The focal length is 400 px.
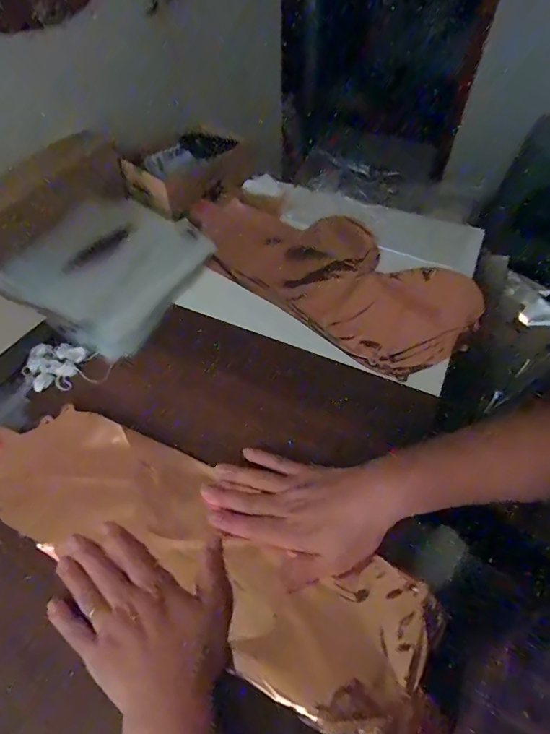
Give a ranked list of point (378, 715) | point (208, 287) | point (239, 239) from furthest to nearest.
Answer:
point (239, 239) > point (208, 287) > point (378, 715)

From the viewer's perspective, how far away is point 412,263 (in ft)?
1.973

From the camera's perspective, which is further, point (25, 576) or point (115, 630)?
point (25, 576)

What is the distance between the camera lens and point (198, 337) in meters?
0.504

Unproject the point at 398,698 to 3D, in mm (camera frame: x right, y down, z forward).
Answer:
(91, 242, 294)

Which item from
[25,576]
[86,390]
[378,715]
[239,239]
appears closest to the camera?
[378,715]

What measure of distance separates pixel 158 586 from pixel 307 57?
23.16 inches

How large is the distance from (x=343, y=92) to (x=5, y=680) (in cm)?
67.7

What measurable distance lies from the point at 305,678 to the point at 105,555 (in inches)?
7.46

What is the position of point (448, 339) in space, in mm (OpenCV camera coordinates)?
(225, -36, 520)

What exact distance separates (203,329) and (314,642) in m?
0.348

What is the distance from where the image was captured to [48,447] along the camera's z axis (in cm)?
41.6

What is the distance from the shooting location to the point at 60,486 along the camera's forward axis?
1.288 feet

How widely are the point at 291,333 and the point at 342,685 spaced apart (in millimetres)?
349

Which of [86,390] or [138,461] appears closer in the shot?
[138,461]

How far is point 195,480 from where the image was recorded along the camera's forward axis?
1.282 ft

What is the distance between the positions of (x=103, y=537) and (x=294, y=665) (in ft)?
0.628

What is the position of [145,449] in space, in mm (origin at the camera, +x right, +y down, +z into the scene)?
(-133, 85, 412)

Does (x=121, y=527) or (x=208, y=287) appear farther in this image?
(x=208, y=287)

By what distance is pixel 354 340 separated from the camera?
0.508 m

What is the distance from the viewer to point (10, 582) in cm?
34.1

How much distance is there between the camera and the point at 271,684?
0.298 meters

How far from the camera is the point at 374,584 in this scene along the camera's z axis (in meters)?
0.334
